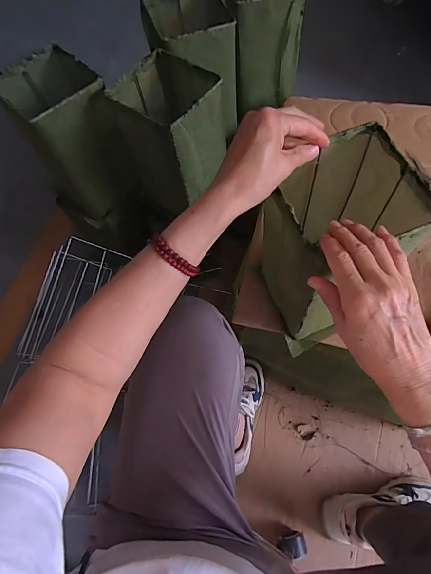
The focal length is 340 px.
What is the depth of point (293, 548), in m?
0.673
